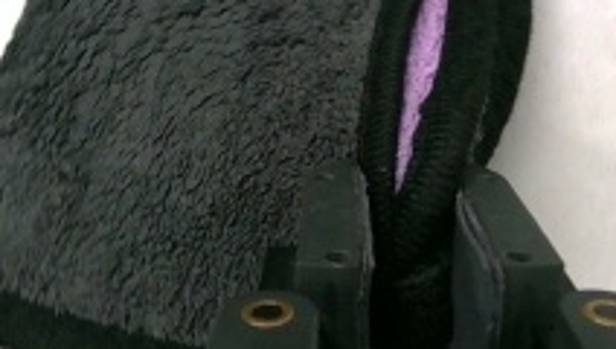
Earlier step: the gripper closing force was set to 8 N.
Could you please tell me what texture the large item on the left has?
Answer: Fuzzy and plush
Depth reading at pixel <199, 18>?
Answer: about 0.168 metres
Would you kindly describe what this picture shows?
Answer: A black two-jaw gripper is positioned around the edge of a folded, dark grey fuzzy cloth with a purple layer showing, on a pale surface.
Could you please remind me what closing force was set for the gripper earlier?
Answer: The gripper closing force was set to 8 N.
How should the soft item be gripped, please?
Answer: Gently but firmly, by its edge
